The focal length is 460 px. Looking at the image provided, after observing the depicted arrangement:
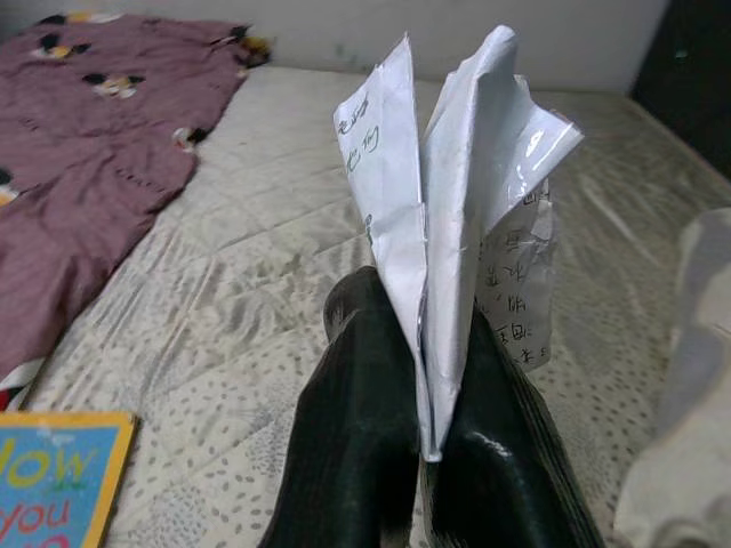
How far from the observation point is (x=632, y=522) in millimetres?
418

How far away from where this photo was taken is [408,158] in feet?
0.24

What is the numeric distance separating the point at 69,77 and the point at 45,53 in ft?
0.51

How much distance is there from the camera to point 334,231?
2.458 feet

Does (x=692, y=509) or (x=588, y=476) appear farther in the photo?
(x=588, y=476)

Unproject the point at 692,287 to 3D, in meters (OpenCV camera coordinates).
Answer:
(0.428, 0.017, 0.601)

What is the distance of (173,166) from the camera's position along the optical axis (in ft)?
2.76

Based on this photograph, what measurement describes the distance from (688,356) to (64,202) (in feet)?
2.84

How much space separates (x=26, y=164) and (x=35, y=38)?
0.61 m

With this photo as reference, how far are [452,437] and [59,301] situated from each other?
623 millimetres

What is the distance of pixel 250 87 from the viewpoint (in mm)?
1182

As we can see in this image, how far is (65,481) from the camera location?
42.2 cm

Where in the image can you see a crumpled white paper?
[457,218]

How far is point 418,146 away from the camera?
0.244 feet

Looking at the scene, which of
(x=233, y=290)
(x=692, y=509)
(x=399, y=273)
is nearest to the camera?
(x=399, y=273)

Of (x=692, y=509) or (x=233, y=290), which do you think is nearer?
(x=692, y=509)

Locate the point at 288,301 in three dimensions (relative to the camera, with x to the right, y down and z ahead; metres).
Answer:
(-0.100, 0.038, 0.620)

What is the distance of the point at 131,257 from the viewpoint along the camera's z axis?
26.22 inches
